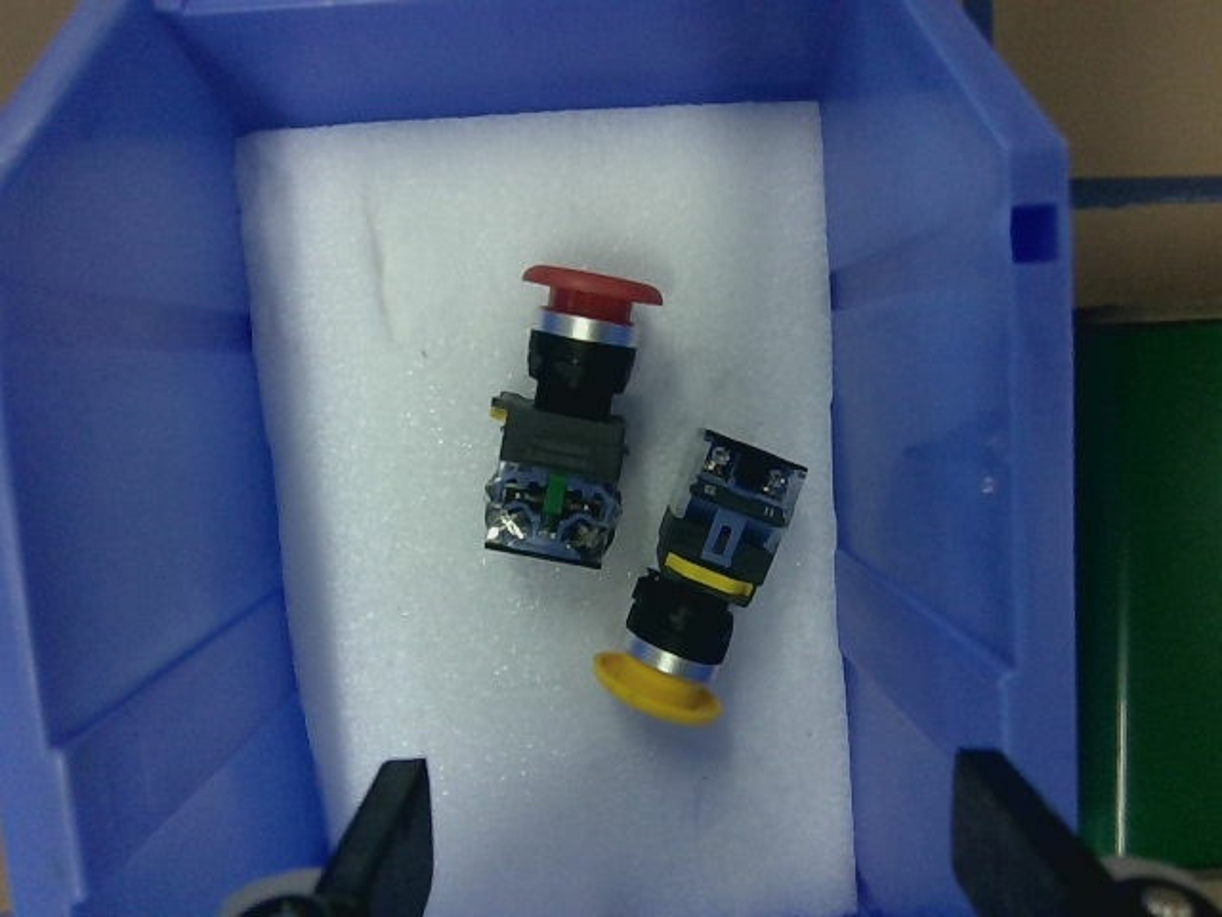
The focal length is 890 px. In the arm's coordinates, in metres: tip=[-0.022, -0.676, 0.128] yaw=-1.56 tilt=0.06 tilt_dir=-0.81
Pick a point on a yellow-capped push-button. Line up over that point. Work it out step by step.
Yellow-capped push-button: pixel (701, 575)
Where the gripper would land: (650, 650)
Error right in the picture ≈ 0.013 m
Error up in the picture ≈ 0.022 m
Picture right, in the arm's axes = (cos(yaw), sin(yaw)) = (cos(-1.56), sin(-1.56)) = (0.011, -1.000)
Picture up, in the arm's axes = (-sin(yaw), cos(yaw)) = (1.000, 0.011)
Move = error right × picture right + error up × picture up = 0.013 × (0.011, -1.000) + 0.022 × (1.000, 0.011) = (0.022, -0.013) m
Goal = tip + move = (-0.022, -0.676) + (0.022, -0.013) = (0.000, -0.689) m
Distance to move = √(0.022² + (-0.013)²) = 0.026 m
Lined up before moving (within 0.02 m)? 0.026 ≥ 0.02, so no
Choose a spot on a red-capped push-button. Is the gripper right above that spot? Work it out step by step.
Red-capped push-button: pixel (564, 430)
Where the gripper would land: (650, 650)
Error right in the picture ≈ -0.022 m
Error up in the picture ≈ 0.061 m
Picture right, in the arm's axes = (cos(yaw), sin(yaw)) = (cos(-1.56), sin(-1.56)) = (0.011, -1.000)
Picture up, in the arm's axes = (-sin(yaw), cos(yaw)) = (1.000, 0.011)
Move = error right × picture right + error up × picture up = -0.022 × (0.011, -1.000) + 0.061 × (1.000, 0.011) = (0.061, 0.023) m
Goal = tip + move = (-0.022, -0.676) + (0.061, 0.023) = (0.039, -0.653) m
Distance to move = √(0.061² + 0.023²) = 0.065 m
Lined up (within 0.02 m)? 0.065 ≥ 0.02, so no
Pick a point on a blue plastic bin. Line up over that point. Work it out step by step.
Blue plastic bin: pixel (132, 478)
Where the gripper would land: (650, 650)
Error right in the picture ≈ -0.117 m
Error up in the picture ≈ 0.053 m
Picture right, in the arm's axes = (cos(yaw), sin(yaw)) = (cos(-1.56), sin(-1.56)) = (0.011, -1.000)
Picture up, in the arm's axes = (-sin(yaw), cos(yaw)) = (1.000, 0.011)
Move = error right × picture right + error up × picture up = -0.117 × (0.011, -1.000) + 0.053 × (1.000, 0.011) = (0.052, 0.118) m
Goal = tip + move = (-0.022, -0.676) + (0.052, 0.118) = (0.030, -0.558) m
Distance to move = √(0.052² + 0.118²) = 0.129 m
Lined up before moving (within 0.02 m)? 0.129 ≥ 0.02, so no
